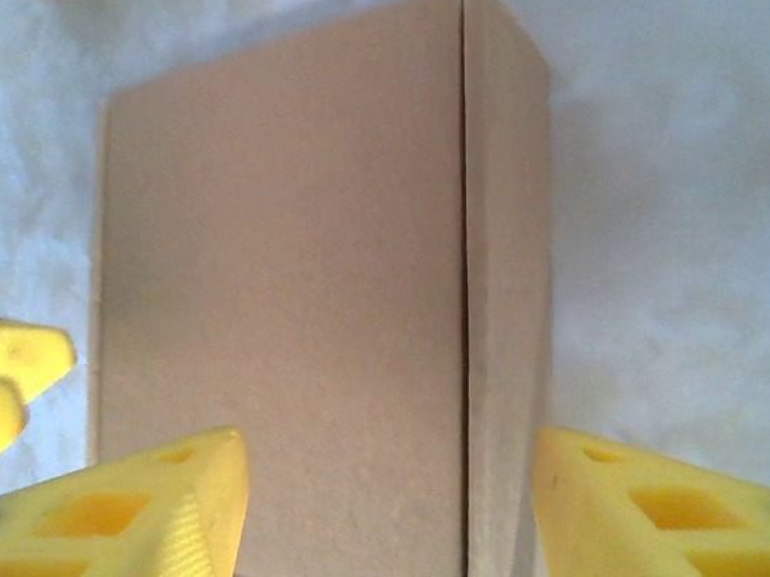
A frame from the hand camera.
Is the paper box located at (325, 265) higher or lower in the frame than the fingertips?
Higher.

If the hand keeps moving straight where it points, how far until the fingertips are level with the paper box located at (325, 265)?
53 mm.

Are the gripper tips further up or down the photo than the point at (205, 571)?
Up.

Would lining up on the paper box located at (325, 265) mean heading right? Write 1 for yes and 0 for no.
0

